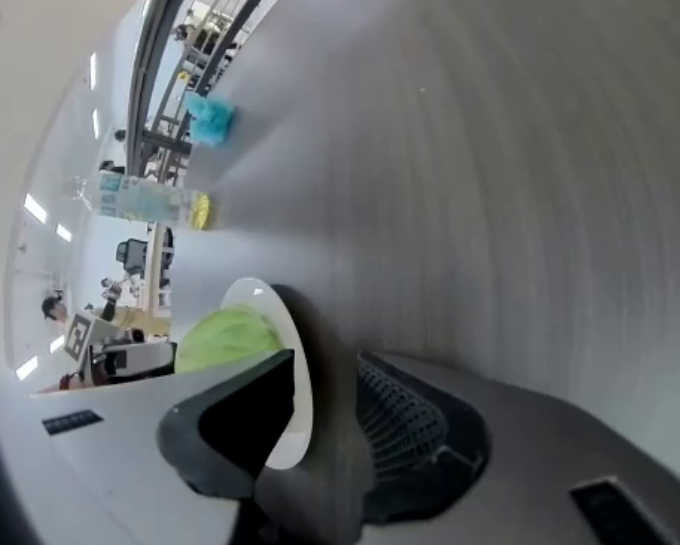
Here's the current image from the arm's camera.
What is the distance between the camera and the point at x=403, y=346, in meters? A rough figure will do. ~0.10 m
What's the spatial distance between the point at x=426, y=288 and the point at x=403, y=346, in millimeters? ~29 mm
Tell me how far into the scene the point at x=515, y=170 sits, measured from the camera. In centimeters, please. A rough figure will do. ~7 cm
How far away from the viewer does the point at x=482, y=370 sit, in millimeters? ~80 mm
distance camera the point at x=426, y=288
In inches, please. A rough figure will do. ~4 in
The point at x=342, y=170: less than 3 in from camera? no
